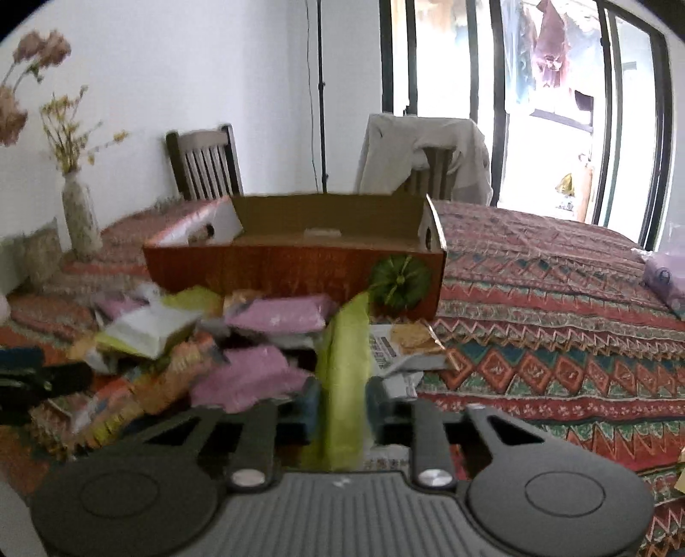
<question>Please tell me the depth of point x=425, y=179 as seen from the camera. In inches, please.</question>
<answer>46 in</answer>
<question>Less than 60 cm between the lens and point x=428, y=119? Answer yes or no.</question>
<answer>no</answer>
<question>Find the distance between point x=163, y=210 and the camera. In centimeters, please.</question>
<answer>74 cm</answer>
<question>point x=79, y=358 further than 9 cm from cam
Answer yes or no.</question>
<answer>yes</answer>
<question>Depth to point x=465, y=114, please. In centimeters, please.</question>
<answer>168 cm</answer>
